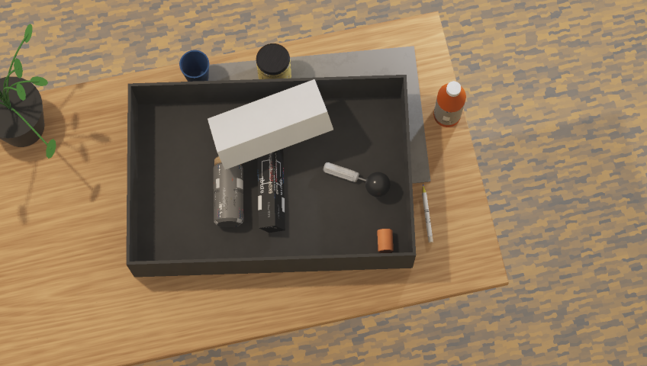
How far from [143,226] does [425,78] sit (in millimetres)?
709

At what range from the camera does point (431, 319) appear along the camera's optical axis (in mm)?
3822

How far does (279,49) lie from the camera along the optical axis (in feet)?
9.619

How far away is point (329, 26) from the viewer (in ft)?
13.379

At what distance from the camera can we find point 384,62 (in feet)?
9.976

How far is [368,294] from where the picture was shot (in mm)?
2892

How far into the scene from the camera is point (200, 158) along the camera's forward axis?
2974 millimetres

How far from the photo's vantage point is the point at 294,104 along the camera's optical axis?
286.1 centimetres

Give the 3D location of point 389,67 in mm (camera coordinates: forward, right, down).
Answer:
(3037, 149, -260)

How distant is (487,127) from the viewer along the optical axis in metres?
3.984

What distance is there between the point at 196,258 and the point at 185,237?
54mm

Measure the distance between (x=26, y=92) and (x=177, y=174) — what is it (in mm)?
369

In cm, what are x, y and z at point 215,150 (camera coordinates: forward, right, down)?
(298.0, -23.9, -7.2)

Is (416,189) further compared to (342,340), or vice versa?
(342,340)

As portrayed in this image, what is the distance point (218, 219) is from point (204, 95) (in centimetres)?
28.9

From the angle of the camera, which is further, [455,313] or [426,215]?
[455,313]

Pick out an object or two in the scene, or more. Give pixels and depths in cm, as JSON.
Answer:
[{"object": "cylinder", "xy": [385, 241], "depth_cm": 288.6}, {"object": "box", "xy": [269, 124], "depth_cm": 283.9}]
